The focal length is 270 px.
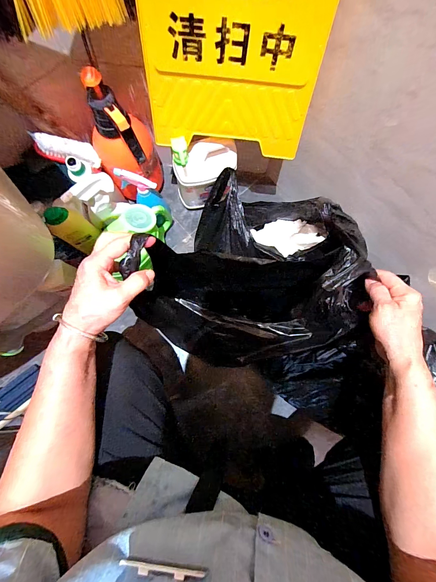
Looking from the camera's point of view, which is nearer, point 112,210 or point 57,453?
point 57,453

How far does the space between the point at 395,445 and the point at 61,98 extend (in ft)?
2.751

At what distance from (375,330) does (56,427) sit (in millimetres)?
398

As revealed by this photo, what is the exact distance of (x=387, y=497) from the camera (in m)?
0.320

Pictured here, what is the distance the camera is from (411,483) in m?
0.303

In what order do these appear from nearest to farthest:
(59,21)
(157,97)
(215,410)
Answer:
(59,21) → (157,97) → (215,410)

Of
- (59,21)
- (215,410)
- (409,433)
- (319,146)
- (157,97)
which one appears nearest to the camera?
(409,433)

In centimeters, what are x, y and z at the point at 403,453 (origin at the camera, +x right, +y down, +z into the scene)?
(22.1, 19.3, 31.6)

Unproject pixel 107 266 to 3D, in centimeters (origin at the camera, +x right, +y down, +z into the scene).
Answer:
(-12.8, -2.9, 30.7)

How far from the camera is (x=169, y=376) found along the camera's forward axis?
68.4 centimetres

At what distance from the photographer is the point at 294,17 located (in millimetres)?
345

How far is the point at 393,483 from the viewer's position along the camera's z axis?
0.319 meters

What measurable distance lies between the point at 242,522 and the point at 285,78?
0.583 meters

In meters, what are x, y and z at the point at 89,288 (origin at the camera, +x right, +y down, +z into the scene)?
(-0.142, -0.003, 0.292)

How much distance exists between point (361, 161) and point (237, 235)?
10.91 inches

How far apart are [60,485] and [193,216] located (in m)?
0.654

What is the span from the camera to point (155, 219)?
604mm

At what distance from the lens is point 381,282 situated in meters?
0.375

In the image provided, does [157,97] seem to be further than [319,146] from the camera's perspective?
No

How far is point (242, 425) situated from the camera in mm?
672

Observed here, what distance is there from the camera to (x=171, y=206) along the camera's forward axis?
2.522ft

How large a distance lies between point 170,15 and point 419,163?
430mm
